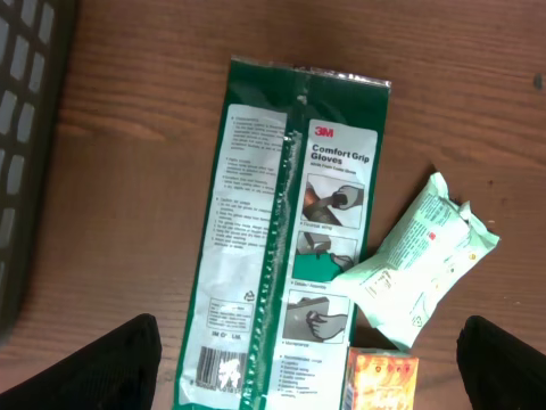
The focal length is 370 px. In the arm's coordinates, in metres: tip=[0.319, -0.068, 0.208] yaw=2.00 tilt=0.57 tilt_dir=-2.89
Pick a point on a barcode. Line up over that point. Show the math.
Barcode: pixel (218, 376)
Where the gripper would land: (276, 273)
Offset right in the image ≈ -0.043 m
Offset up in the image ≈ -0.076 m
Image right, in the arm's axes = (cos(yaw), sin(yaw)) = (cos(2.00), sin(2.00)) = (-0.416, 0.909)
Image up, in the arm's axes = (-sin(yaw), cos(yaw)) = (-0.909, -0.416)
Move = offset right × image right + offset up × image up = -0.043 × (-0.416, 0.909) + (-0.076) × (-0.909, -0.416) = (0.087, -0.007) m
Goal = tip + move = (0.319, -0.068) + (0.087, -0.007) = (0.406, -0.075) m
Distance to move = √(0.087² + (-0.007)²) = 0.087 m
Lined up before moving (within 0.02 m)? 0.087 ≥ 0.02, so no
